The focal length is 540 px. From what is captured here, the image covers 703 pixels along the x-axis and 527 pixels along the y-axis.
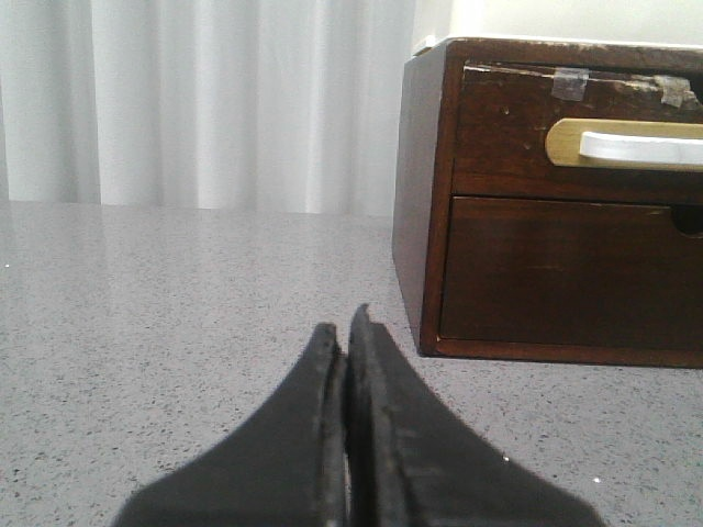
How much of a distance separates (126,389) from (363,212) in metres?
0.52

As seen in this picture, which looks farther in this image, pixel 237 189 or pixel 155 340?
pixel 237 189

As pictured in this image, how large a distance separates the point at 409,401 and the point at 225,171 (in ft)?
2.42

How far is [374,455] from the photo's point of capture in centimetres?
8.0

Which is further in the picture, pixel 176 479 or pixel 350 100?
pixel 350 100

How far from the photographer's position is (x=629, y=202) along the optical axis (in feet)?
1.14

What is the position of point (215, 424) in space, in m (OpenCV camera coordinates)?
(-0.075, 0.101, 0.296)

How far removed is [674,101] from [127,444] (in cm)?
36.8

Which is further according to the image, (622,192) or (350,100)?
(350,100)

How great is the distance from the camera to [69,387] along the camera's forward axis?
1.075 ft

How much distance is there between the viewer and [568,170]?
0.34 m

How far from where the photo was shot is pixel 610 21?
33.2 centimetres

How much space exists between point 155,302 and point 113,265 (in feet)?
0.40

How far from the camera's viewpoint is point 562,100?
33.3 cm

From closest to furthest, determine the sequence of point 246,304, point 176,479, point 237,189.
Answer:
point 176,479
point 246,304
point 237,189

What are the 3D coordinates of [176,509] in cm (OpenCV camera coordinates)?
(-1.7, 2.6, 5.3)

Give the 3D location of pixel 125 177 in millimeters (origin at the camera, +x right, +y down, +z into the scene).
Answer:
(-330, -90, 789)

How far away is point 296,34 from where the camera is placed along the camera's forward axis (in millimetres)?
731

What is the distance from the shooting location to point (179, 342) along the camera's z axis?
0.39 meters

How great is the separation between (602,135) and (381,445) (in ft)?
0.97

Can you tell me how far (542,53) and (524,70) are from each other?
1.4cm

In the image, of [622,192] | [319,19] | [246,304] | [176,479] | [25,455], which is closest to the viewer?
[176,479]

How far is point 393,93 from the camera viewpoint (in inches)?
29.78
